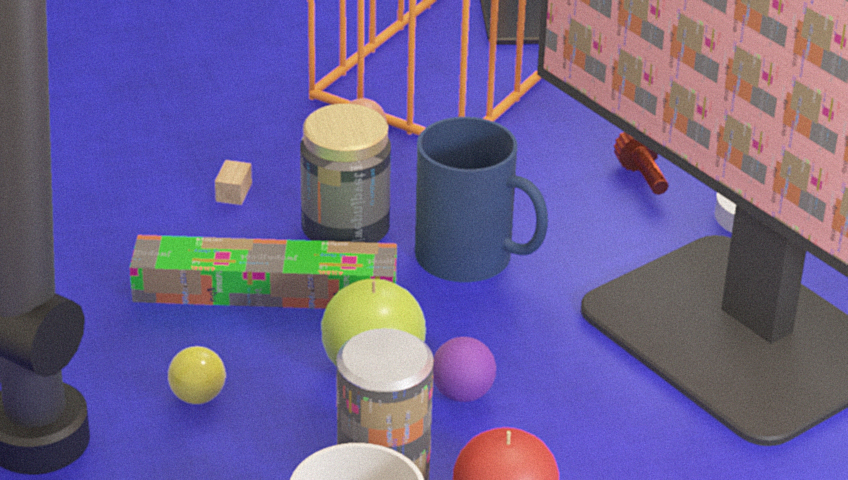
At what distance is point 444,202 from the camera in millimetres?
1594

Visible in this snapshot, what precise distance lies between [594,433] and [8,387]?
42.9 centimetres

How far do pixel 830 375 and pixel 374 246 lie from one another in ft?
1.225

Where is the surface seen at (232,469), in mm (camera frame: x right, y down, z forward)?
(-139, 166, 1449)

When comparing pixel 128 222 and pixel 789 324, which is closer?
pixel 789 324

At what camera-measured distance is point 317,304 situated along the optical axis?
1.600 metres

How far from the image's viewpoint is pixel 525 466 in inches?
53.72

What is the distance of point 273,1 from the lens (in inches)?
78.99

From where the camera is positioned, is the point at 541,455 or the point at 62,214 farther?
the point at 62,214

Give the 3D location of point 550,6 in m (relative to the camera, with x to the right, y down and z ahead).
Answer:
(0.102, -0.189, 1.622)

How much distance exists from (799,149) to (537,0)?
0.606 meters

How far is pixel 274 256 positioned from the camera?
159.9cm

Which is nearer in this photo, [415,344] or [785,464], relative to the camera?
[415,344]

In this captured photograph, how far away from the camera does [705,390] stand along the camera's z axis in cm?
151.7

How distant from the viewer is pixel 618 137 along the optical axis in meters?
1.765

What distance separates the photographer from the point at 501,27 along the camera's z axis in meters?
1.958

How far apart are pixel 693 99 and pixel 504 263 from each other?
0.227m
